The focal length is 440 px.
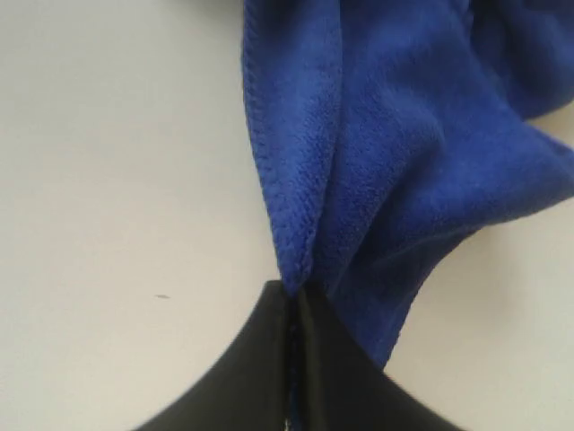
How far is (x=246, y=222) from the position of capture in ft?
0.796

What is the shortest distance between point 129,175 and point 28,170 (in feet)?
0.162

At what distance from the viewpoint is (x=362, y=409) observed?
6.3cm

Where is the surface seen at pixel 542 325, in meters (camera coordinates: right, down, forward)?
(0.152, 0.077, 0.264)

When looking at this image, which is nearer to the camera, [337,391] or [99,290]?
[337,391]

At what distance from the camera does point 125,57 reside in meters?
0.234

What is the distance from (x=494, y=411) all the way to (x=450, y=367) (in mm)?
36

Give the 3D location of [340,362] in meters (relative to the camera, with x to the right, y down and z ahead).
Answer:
(0.010, 0.029, 0.078)

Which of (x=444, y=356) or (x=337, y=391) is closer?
(x=337, y=391)

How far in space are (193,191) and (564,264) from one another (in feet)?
0.737

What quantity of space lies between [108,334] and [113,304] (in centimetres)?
1.5

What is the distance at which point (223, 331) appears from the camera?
0.239 m

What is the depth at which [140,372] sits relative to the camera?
0.762 ft

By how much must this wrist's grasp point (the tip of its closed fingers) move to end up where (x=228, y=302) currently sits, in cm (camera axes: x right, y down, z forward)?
(-3.3, 2.6, 12.0)

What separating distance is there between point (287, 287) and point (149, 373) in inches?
6.26

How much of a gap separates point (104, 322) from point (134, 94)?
0.120m

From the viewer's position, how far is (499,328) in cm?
26.0

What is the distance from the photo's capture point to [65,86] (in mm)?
230

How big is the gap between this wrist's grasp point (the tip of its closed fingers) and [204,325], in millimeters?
132

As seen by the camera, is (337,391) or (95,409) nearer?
(337,391)

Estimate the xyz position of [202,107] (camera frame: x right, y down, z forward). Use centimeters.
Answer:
(-4.5, -4.8, 24.1)

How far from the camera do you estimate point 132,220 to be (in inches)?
9.22

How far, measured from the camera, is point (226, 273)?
0.788 ft

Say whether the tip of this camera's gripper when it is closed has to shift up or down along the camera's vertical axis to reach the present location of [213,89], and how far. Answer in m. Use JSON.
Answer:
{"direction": "up", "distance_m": 0.090}

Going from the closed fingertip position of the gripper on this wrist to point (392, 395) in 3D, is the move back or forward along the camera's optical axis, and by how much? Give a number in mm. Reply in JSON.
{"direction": "back", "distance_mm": 52}
